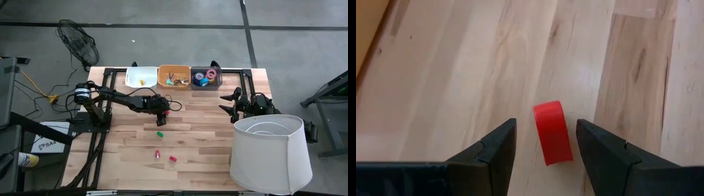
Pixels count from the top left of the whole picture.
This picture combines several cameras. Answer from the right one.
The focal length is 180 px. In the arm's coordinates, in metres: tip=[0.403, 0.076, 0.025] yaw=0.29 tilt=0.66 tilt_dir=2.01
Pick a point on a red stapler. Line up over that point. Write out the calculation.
Red stapler: at (551, 132)
Going straight down, the gripper lands at: (547, 130)
Gap right in the picture ≈ 0.003 m
Gap up in the picture ≈ -0.002 m
Picture right, in the arm's axes = (cos(yaw), sin(yaw)) = (cos(0.29), sin(0.29)) = (0.958, 0.286)
Picture up, in the arm's axes = (-sin(yaw), cos(yaw)) = (-0.286, 0.958)
Move = gap right × picture right + gap up × picture up = 0.003 × (0.958, 0.286) + (-0.002) × (-0.286, 0.958) = (0.003, -0.001) m
New position = tip + move = (0.403, 0.076) + (0.003, -0.001) = (0.406, 0.075) m
Length of the move = √(0.003² + (-0.001)²) = 0.003 m
Lined up to begin with (within 0.02 m)? 0.003 < 0.02, so yes
